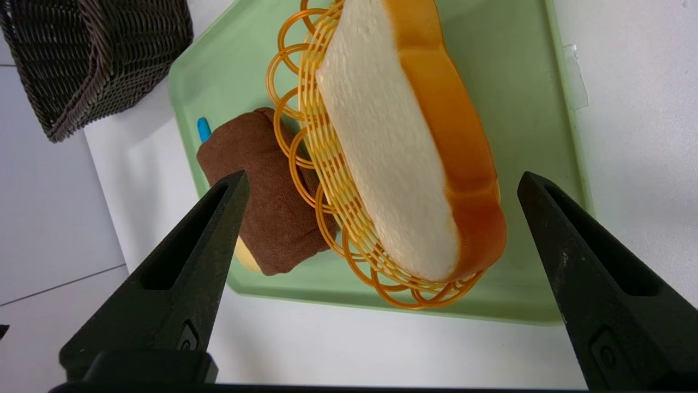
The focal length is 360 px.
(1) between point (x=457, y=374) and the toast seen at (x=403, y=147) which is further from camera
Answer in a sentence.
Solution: Measured from the camera, the farther of point (x=457, y=374) and the toast seen at (x=403, y=147) is point (x=457, y=374).
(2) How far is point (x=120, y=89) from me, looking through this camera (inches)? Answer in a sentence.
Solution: From where the picture was taken, point (x=120, y=89) is about 15.0 inches away.
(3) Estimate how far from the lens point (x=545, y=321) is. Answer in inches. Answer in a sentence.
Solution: In camera coordinates, point (x=545, y=321) has a depth of 7.7 inches.
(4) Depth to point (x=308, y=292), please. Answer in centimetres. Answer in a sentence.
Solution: Relative to the camera, point (x=308, y=292) sits at a depth of 33.6 centimetres.
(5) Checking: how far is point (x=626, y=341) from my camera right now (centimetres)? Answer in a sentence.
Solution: The range from the camera to point (x=626, y=341) is 6.7 centimetres.
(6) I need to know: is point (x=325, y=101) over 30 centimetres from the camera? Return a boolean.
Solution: false
